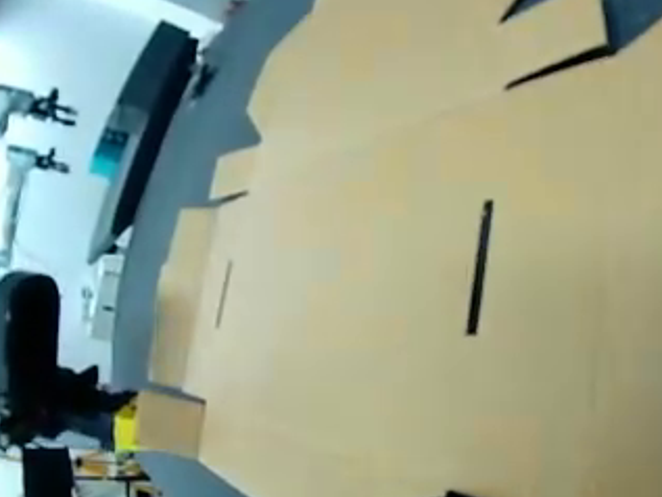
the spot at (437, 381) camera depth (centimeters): 12.7
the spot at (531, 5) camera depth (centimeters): 15.0
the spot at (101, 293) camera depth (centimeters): 248.1
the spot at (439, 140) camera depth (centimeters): 16.2
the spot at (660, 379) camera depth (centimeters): 7.5
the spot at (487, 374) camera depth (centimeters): 11.3
